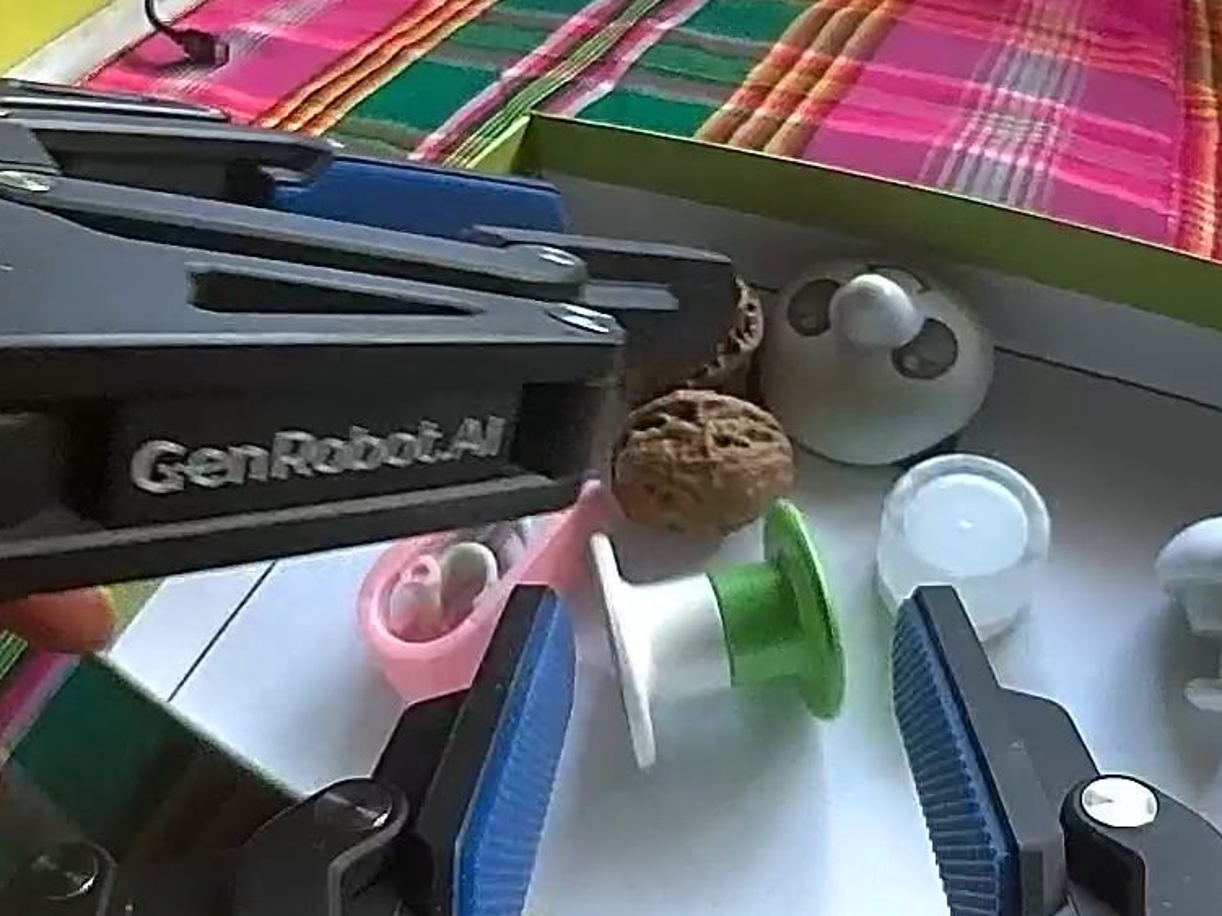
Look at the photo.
Taking x to grow rightward, would the offset dx = x_object - x_centre for the round white toy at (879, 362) be negative or positive?
positive
Is the round white toy lost if only the right half of the frame is kept?
no
